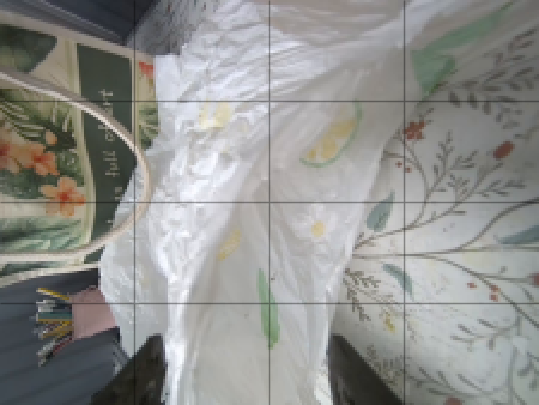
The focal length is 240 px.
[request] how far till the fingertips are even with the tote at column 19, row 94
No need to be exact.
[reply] 21 centimeters
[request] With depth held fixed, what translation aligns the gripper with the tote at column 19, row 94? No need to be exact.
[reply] 23 centimeters left; 8 centimeters up
